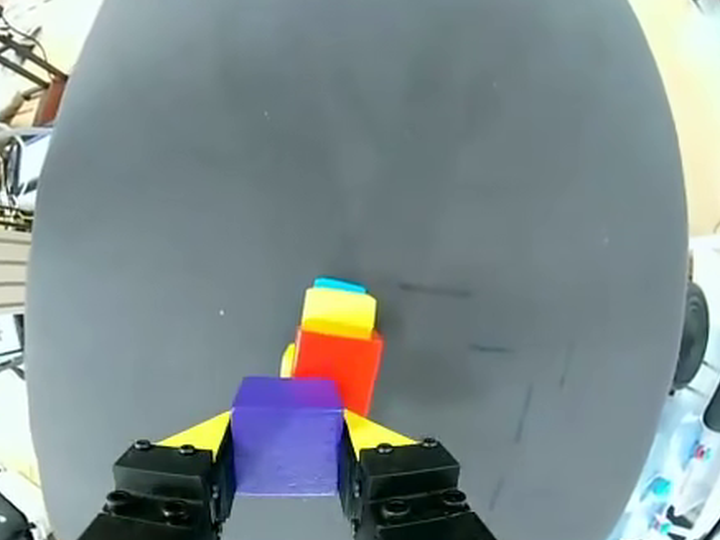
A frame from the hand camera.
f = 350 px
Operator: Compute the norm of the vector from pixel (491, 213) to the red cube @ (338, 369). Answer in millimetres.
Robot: They're about 180 mm apart.
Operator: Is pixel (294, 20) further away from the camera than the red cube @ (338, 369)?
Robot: Yes.
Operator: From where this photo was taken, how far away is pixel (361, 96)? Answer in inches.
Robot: Maybe 9.4 in.
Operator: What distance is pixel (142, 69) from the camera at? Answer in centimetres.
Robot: Around 23.2 cm.
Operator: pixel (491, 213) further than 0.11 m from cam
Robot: Yes.
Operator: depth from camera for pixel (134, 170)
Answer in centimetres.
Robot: I'd say 23.0 cm.
